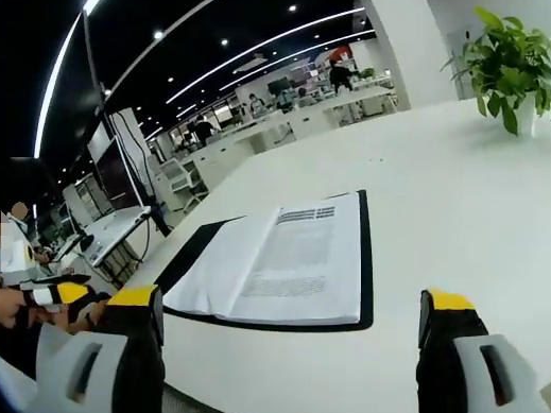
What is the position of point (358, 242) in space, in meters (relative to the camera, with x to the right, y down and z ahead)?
(0.124, 0.055, 0.319)

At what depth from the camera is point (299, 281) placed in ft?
0.99

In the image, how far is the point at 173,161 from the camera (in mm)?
3142

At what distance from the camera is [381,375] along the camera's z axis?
0.15 metres

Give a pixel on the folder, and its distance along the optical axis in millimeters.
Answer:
[289, 248], 379 millimeters

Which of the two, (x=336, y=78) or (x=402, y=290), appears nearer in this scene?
(x=402, y=290)

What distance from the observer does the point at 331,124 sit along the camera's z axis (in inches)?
103.31

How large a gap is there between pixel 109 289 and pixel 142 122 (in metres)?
4.97

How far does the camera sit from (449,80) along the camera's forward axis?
1806 mm

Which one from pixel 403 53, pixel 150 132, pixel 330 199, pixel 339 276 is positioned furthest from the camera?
pixel 150 132

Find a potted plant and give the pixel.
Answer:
(512, 68)

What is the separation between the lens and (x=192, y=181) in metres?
3.27

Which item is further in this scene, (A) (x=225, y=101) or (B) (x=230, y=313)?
(A) (x=225, y=101)

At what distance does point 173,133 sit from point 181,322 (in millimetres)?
5954

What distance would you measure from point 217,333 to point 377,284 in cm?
23.5

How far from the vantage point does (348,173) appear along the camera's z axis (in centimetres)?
56.8

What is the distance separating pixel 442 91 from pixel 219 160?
3.02 metres

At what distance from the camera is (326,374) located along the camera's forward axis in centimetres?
17.9

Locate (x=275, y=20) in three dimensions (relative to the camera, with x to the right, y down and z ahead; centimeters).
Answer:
(-6.2, -388.4, 351.3)
